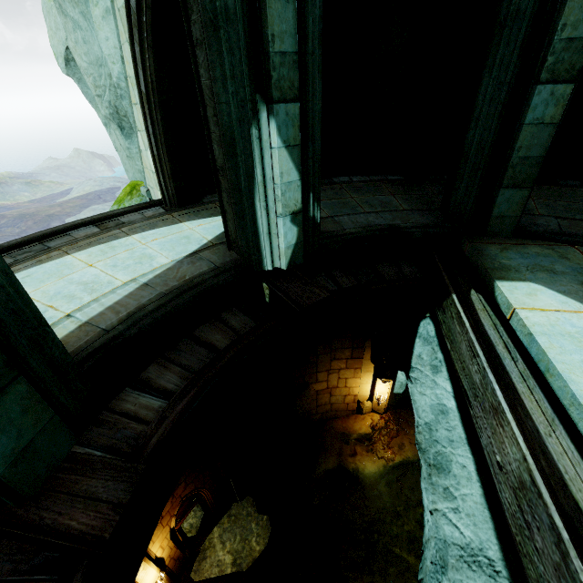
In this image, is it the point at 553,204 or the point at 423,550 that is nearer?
the point at 423,550

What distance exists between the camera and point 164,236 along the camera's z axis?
503 centimetres

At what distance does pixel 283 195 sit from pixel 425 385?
142 inches

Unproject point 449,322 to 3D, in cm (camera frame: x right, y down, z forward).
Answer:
(203, 39, 374)

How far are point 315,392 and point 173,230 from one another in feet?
27.0

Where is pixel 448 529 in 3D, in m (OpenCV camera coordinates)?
(1.70, 2.57, 3.15)

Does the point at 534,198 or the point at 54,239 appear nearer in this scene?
the point at 54,239

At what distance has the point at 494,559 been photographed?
9.14 ft

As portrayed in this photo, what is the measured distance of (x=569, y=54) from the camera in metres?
3.23

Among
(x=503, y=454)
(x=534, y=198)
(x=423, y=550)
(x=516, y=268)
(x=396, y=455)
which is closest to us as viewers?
(x=503, y=454)

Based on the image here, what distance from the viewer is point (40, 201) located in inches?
2093

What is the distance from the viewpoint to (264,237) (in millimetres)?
3766

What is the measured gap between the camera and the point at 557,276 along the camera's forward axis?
3584 mm

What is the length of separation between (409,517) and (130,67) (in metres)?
15.2

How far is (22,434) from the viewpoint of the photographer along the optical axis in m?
1.76

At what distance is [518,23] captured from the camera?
3344 millimetres

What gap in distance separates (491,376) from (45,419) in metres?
3.50

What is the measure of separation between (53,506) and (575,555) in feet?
10.4

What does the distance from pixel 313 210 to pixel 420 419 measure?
3.44m

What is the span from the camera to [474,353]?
9.85 feet

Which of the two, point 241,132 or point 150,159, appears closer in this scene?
point 241,132

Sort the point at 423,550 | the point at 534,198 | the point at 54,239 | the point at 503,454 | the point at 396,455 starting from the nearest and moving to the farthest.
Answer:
the point at 503,454
the point at 423,550
the point at 54,239
the point at 534,198
the point at 396,455

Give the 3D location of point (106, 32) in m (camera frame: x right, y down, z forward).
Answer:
(-3.23, -4.52, 5.08)
